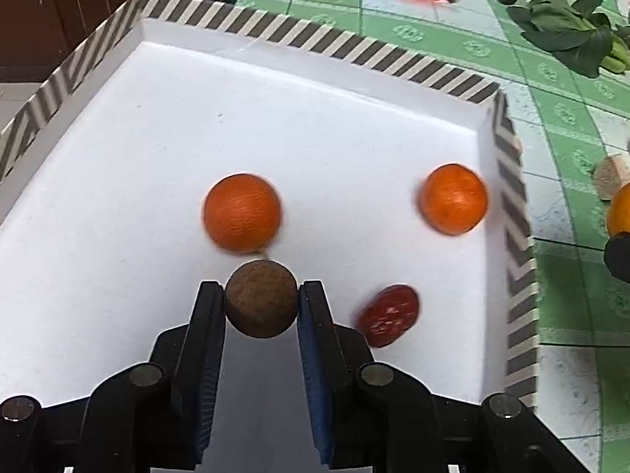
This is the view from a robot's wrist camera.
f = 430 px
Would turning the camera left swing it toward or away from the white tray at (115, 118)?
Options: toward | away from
toward
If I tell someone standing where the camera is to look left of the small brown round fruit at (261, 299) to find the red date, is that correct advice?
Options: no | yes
no
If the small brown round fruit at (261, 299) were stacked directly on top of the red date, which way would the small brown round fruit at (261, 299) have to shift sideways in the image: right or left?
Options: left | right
right
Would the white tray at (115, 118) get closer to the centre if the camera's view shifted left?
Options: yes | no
yes
